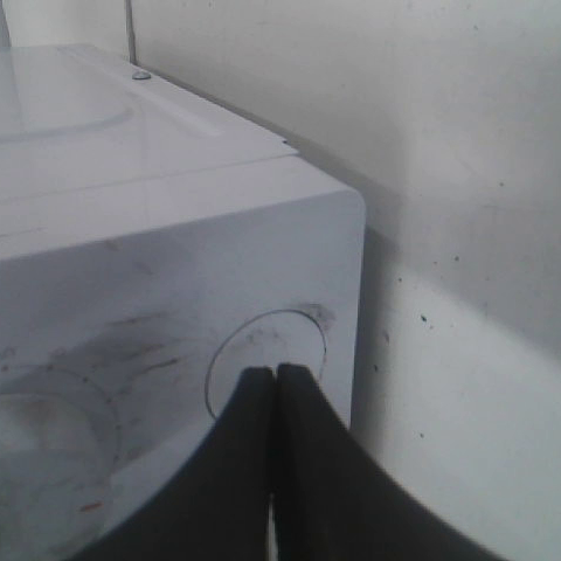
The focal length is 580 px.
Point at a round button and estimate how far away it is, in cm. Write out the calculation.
Position in the image: (271, 337)
Opposite edges: (205, 380), (320, 330)
Size in pixels = sqrt((320 - 205)^2 + (380 - 330)^2) = 125 px
Physical size ≈ 3.3 cm
Depth = focal length * physical size / size in pixels = 580 * 3.3 / 125 = 15.3 cm
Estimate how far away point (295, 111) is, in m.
0.203
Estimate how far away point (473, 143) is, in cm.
13.5
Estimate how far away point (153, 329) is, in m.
0.128
